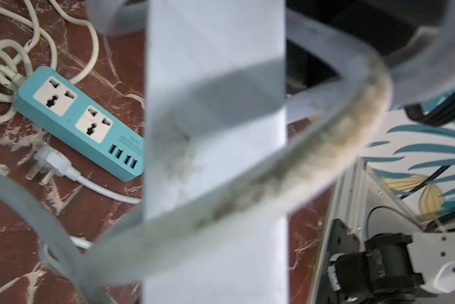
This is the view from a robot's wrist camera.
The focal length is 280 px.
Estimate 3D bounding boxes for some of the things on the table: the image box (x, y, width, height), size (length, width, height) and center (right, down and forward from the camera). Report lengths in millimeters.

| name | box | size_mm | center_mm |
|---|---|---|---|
| white power plug | [26, 144, 115, 60] | [123, 27, 34] | [-168, 36, 316] |

